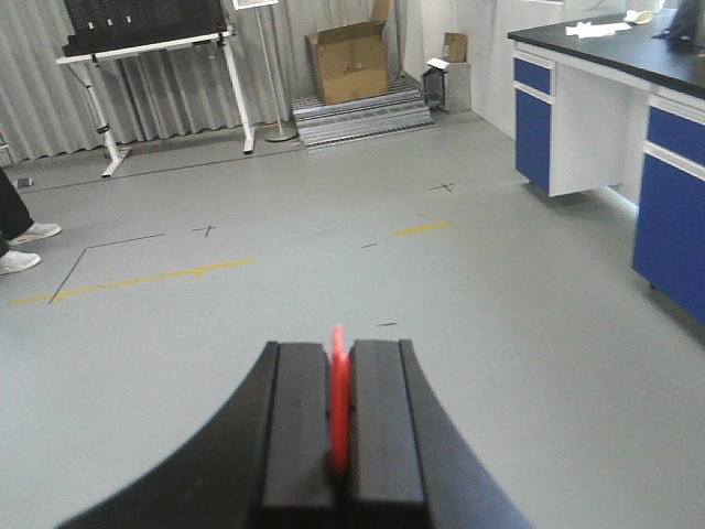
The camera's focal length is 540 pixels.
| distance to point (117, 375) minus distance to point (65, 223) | -1.29 m |
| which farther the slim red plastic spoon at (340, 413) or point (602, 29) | point (602, 29) |
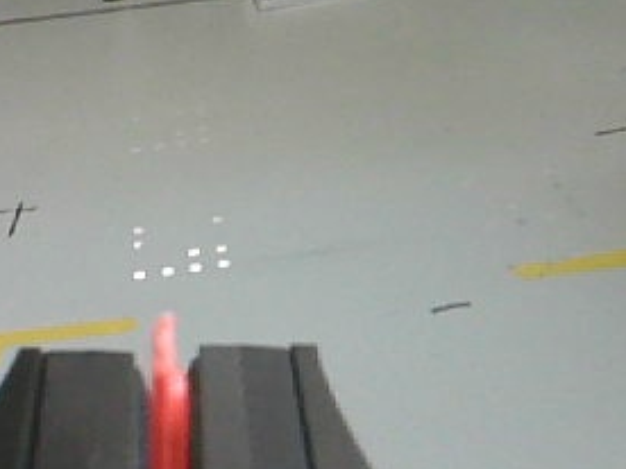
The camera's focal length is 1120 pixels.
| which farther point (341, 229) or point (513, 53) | point (513, 53) |
